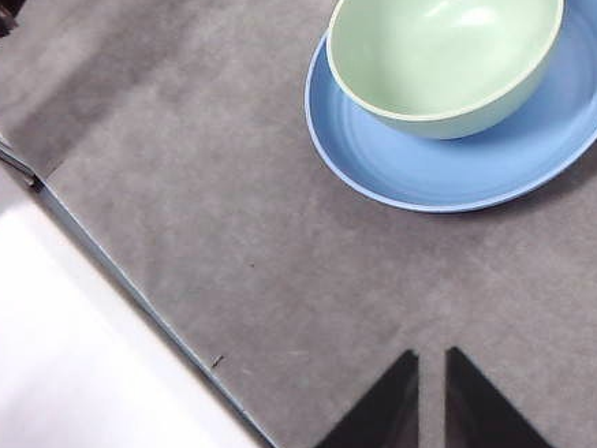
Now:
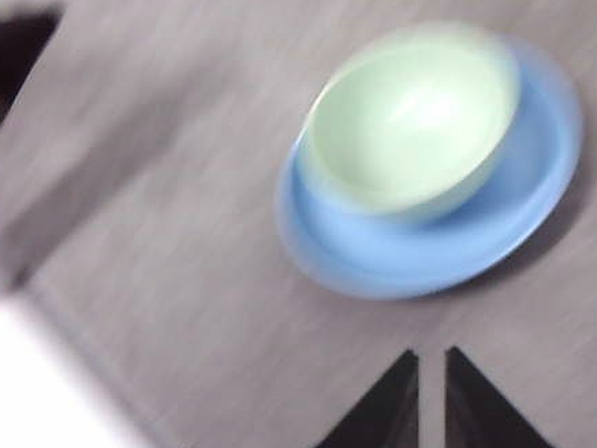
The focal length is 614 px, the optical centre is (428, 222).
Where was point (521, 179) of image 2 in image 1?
[572, 88]
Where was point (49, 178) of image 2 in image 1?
[58, 78]
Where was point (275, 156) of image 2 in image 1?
[297, 58]
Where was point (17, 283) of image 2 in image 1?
[28, 190]
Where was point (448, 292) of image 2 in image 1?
[488, 212]
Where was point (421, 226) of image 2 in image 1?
[459, 138]
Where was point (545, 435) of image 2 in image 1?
[591, 365]
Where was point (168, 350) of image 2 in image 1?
[190, 263]
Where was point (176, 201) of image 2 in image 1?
[193, 105]
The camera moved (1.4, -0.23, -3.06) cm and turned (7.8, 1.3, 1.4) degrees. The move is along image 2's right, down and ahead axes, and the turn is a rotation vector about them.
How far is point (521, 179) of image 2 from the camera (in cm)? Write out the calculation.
In image 1: (572, 88)
Lens distortion: small
Without the rotation = (572, 88) rotated by (-7.8, -1.3, -1.4) degrees = (552, 171)
Shift in x = 552 - 521 = 31 px
Pixels from centre = 552 - 428 = 124 px
Depth = (focal length × move right - pixels from centre × move ahead) / shift = (614 × 1.4 - 124 × (-3.06)) / 31 = (859.6 - (-379.44)) / 31 = 1239.04 / 31 = 40.0 cm
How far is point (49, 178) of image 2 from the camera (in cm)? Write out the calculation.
In image 1: (58, 78)
Lens distortion: small
Without the rotation = (58, 78) rotated by (-7.8, -1.3, -1.4) degrees = (45, 172)
Shift in y = 172 - 178 = -6 px, too small to triangulate
Depth ≈ 53.5 cm
